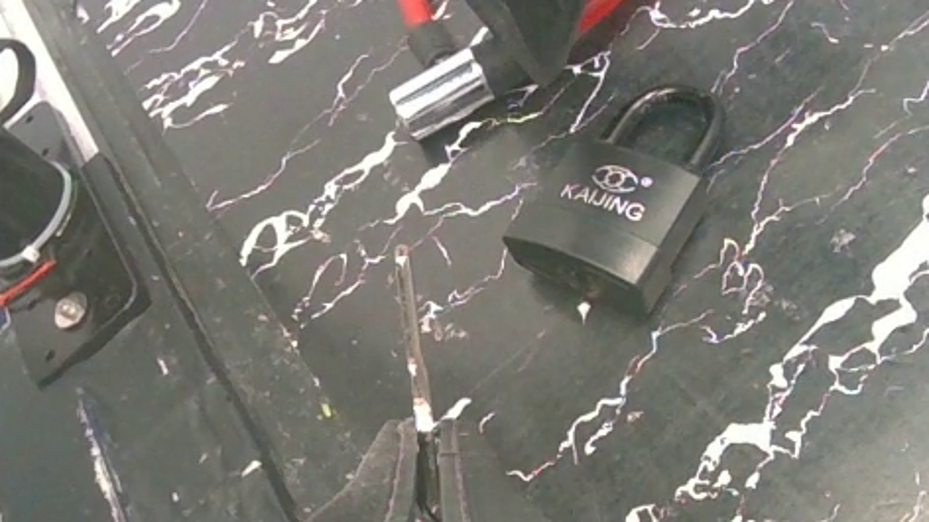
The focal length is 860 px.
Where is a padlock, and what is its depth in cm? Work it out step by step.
Pixel: (599, 235)
Edge pixels: (563, 156), (698, 220)
Apparent size = √((698 − 563)² + (220 − 156)²) = 149 px
True size ≈ 5.3 cm
Depth = focal length × true size ÷ apparent size = 860 × 5.3 ÷ 149 = 30.6 cm
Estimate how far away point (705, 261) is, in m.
0.294
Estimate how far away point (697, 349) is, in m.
0.281
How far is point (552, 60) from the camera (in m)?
0.341
